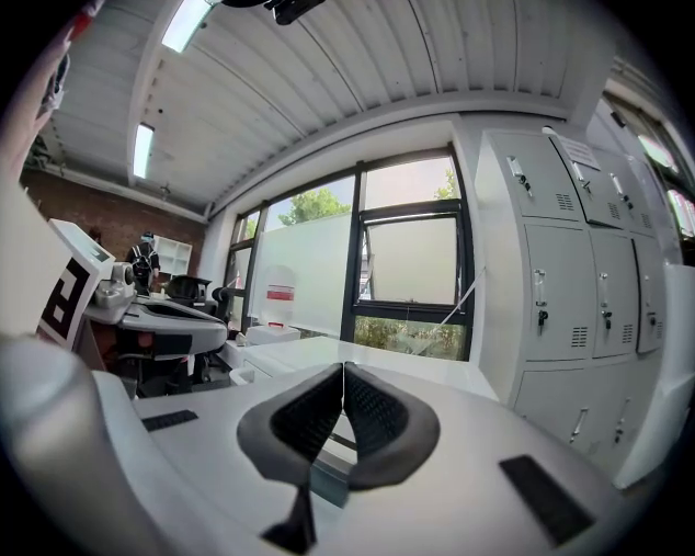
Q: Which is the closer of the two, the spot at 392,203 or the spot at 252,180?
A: spot at 392,203
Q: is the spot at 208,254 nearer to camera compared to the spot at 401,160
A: no
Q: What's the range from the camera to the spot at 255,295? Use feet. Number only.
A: 7.0
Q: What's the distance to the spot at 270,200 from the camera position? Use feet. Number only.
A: 7.7
